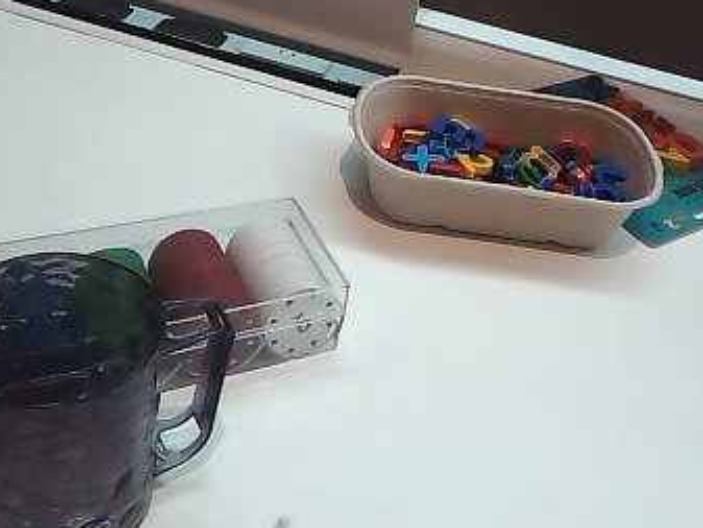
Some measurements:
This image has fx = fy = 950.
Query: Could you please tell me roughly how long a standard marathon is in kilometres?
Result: About 42.2 kilometres.
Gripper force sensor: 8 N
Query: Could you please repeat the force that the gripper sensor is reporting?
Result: The gripper force sensor reads 8 N.
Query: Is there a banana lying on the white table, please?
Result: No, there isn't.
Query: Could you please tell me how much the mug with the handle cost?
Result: Can't tell from the photo.
Query: For this image, determine the depth of the spot at pixel (676, 222). Use m. Answer in JSON.
Result: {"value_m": 0.612}
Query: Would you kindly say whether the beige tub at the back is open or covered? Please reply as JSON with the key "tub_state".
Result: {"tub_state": "open"}
Query: Where along the depth axis is the spot at pixel (518, 17), counting from the camera in m? Answer in JSON.
Result: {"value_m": 0.742}
Query: Which of these two is further from the camera: the dark mug located at (67, 408), the spot at pixel (176, 26)? Answer in JSON.
Result: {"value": "spot at pixel (176, 26)"}
